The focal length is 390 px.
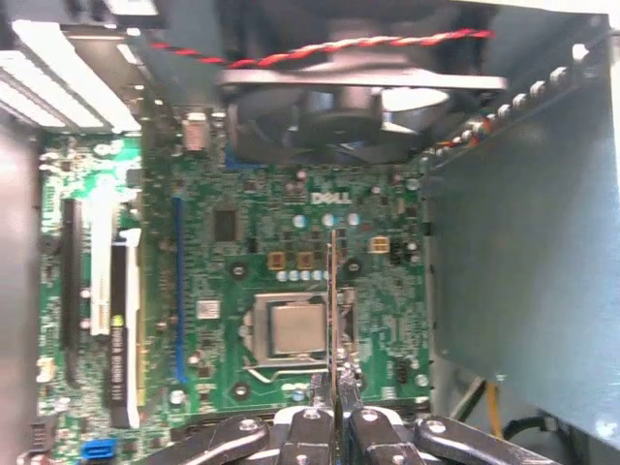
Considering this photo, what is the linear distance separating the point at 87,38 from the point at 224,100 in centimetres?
6.6

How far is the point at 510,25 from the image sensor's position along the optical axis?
14.0 cm

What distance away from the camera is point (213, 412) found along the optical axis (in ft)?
0.781

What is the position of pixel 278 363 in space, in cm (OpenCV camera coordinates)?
(-1.9, 7.9, 24.1)

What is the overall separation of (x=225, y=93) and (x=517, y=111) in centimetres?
13.5

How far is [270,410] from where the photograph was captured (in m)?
0.242

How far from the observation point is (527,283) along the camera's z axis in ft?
0.565

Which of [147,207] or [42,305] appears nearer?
[147,207]

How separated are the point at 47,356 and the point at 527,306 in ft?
0.869

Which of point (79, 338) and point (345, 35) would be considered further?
point (79, 338)

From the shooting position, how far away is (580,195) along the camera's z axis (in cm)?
14.1

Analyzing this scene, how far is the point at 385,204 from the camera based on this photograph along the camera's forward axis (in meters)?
0.262

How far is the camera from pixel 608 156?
0.424 feet

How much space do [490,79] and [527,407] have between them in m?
0.252

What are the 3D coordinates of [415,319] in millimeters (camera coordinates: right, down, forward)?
(72, 55, 259)

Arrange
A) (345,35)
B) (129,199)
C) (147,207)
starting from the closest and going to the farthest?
(345,35), (147,207), (129,199)

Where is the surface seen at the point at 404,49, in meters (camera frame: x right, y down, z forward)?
(0.029, -0.057, 0.116)

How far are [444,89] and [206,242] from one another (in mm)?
173

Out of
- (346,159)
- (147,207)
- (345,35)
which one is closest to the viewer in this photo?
(345,35)

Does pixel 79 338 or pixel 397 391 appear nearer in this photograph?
pixel 79 338

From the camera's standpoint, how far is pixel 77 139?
242mm

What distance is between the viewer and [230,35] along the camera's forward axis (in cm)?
11.7

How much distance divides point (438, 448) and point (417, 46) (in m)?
0.112
